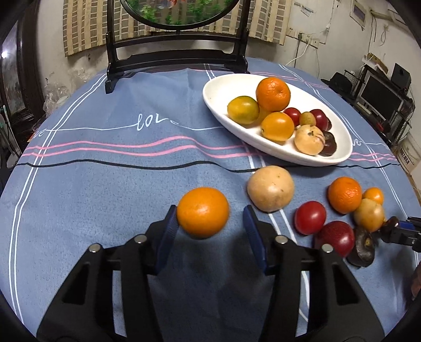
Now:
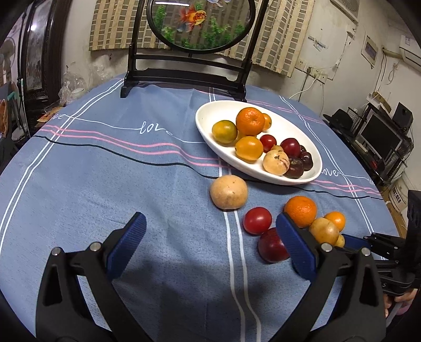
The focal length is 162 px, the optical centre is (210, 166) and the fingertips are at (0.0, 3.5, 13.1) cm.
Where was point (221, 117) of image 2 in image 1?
[233, 93]
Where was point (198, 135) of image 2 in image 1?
[211, 119]
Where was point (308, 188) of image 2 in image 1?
[341, 164]
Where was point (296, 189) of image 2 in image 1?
[331, 167]
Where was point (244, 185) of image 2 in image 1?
[289, 177]
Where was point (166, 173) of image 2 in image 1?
[184, 177]
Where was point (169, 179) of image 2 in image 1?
[191, 186]
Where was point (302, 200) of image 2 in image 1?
[347, 182]
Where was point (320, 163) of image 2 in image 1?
[348, 135]
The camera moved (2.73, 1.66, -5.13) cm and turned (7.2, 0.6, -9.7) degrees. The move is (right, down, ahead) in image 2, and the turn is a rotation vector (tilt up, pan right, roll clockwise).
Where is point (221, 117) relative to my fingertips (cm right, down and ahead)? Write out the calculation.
In image 1: (233, 93)
Lens distortion: too large to triangulate
Depth ≈ 33.0 cm
Right of the camera ≈ 2.4 cm
Down from the camera ≈ -10.5 cm
From the fingertips = (right, down, depth) - fingertips = (2.4, -10.5, 33.0) - (0.0, 3.5, 13.1) = (2.4, -14.0, 19.9) cm
Is that point where the fingertips would close? no
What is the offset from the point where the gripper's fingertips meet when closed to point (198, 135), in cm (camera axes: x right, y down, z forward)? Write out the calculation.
In image 1: (211, 119)
Lens distortion: small
Corrected for the turn = (211, 119) rotated by (-7.2, -0.6, 9.7) degrees = (215, 141)
Parallax in x = 215 - 198 = 17 px
Pixels from centre = 215 - 210 = 5 px
Depth = (focal length * move right - pixels from centre * move ahead) / parallax = (162 * 2.73 - 5 * (-5.13)) / 17 = (442.26 - (-25.65)) / 17 = 467.91 / 17 = 27.5 cm
Right of the camera = (x - centre x) * depth / focal length = (198 - 210) * 27.5 / 162 = -2.0 cm
Down from the camera = (y - centre y) * depth / focal length = (135 - 166) * 27.5 / 162 = -5.3 cm
From the fingertips = (right, down, depth) - fingertips = (-2.0, -5.3, 27.5) - (0.0, 3.5, 13.1) = (-2.0, -8.8, 14.4) cm
Is that point where the fingertips would close? no
